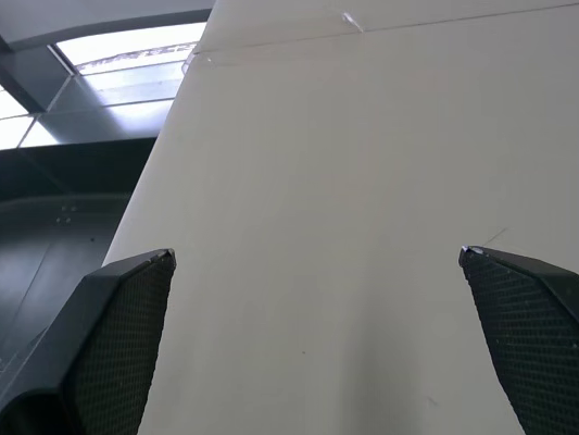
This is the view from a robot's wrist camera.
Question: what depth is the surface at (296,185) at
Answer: 0.239 meters

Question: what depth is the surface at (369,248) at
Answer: 0.201 meters

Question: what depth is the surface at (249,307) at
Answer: 0.197 meters

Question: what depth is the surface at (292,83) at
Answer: 0.299 meters

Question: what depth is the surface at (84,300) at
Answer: 0.068 meters

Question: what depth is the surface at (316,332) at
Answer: 0.183 meters

